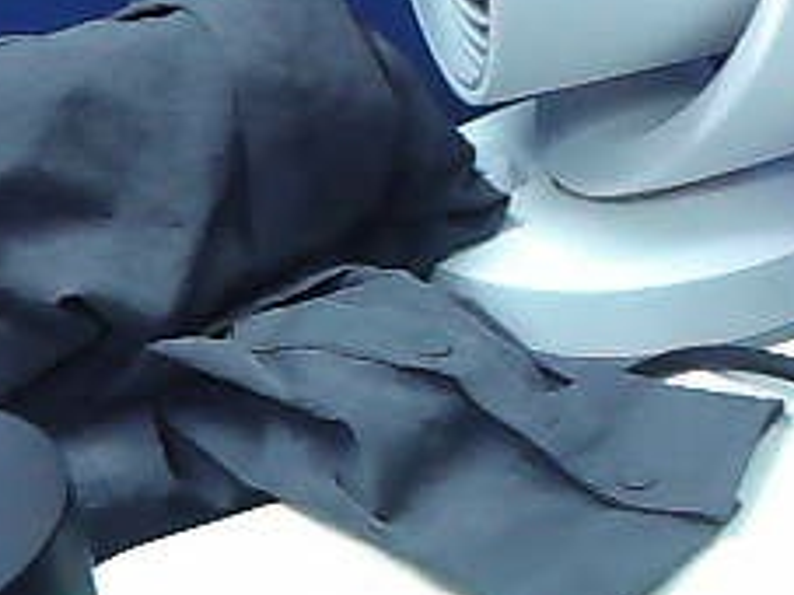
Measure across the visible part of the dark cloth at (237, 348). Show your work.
Actual size ≈ 19.6 cm
Endpoints: (146, 537), (385, 46)
Apparent size = √((385 − 146)² + (537 − 46)²) = 546 px
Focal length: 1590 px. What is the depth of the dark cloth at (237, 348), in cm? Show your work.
Distance from the camera = focal length × actual size ÷ apparent size = 1590 × 19.6 ÷ 546 = 57.1 cm
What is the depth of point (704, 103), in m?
0.556
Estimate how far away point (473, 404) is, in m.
0.488
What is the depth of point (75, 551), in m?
0.223
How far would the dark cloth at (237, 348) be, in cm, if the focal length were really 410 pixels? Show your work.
Distance from the camera = focal length × actual size ÷ apparent size = 410 × 19.6 ÷ 546 = 14.7 cm
